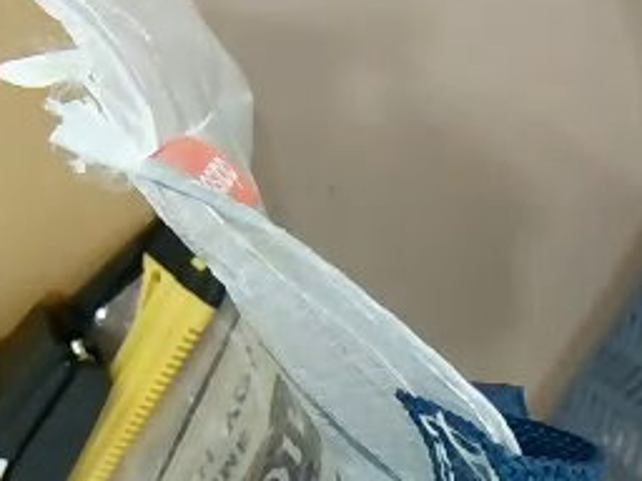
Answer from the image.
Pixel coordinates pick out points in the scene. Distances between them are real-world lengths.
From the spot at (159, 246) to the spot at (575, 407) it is 18.0 centimetres.
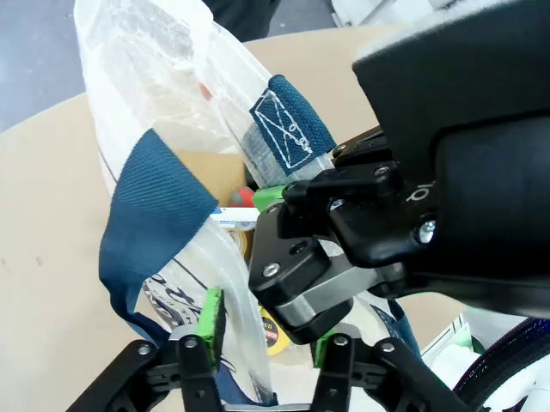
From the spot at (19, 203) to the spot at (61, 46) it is 141.2 centimetres.
